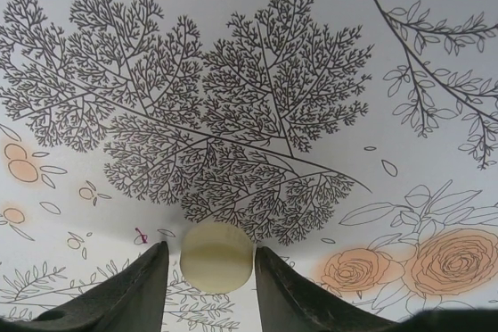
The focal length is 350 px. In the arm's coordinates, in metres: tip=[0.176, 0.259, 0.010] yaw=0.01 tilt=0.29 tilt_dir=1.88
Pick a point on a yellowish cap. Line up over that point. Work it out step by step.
Yellowish cap: pixel (216, 256)
Where the gripper would land: (210, 251)
Offset right in the image ≈ 0.003 m
Offset up in the image ≈ 0.007 m
Image right, in the arm's axes = (cos(yaw), sin(yaw)) = (cos(0.01), sin(0.01)) = (1.000, 0.010)
Image up, in the arm's axes = (-sin(yaw), cos(yaw)) = (-0.010, 1.000)
Move = offset right × image right + offset up × image up = 0.003 × (1.000, 0.010) + 0.007 × (-0.010, 1.000) = (0.003, 0.007) m
Target = tip + move = (0.176, 0.259) + (0.003, 0.007) = (0.179, 0.266) m
Distance to move = √(0.003² + 0.007²) = 0.008 m
Lined up before moving (within 0.02 m)? 0.008 < 0.02, so yes
